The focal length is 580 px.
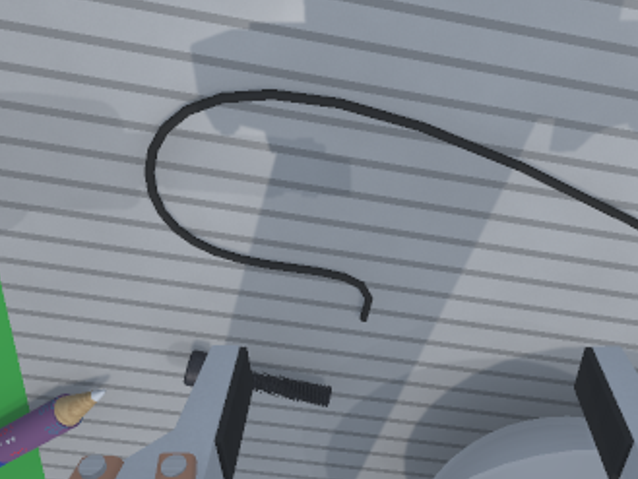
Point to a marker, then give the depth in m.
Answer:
(4, 445), 0.276 m

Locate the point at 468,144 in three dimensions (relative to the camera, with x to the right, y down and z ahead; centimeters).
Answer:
(5.1, -3.2, 19.3)

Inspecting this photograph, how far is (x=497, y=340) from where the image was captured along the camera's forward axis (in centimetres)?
24.2

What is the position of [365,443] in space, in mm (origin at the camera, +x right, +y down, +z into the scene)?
(24, 102, 283)

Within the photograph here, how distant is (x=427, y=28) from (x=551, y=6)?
38 millimetres

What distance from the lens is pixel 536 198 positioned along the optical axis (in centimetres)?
20.5

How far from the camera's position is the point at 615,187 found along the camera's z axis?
0.655 feet

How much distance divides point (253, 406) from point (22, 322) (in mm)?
105

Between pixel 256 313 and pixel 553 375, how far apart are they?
13.5cm

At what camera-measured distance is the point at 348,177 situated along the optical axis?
207mm

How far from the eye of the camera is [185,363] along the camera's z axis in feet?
0.859

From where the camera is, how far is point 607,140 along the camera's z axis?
7.52 inches

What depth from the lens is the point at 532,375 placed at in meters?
0.251

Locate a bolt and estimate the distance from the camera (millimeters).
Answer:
(268, 383), 251 millimeters

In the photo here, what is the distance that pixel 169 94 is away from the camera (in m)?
0.196
